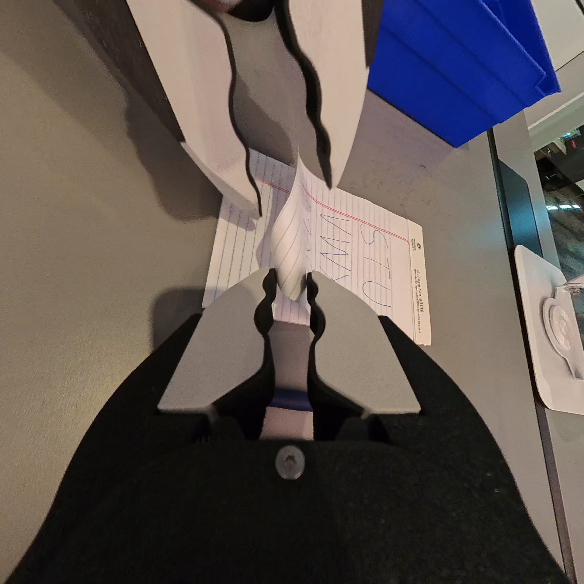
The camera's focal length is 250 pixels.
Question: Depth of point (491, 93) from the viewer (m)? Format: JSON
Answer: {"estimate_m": 0.272}

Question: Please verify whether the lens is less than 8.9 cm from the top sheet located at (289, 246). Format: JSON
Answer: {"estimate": false}

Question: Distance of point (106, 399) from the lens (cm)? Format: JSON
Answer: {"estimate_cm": 11.9}

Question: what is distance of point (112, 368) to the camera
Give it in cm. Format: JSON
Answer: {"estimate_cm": 12.2}

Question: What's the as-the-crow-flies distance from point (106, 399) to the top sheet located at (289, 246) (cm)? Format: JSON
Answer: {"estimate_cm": 11.6}

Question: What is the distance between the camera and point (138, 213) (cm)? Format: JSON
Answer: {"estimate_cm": 14.4}

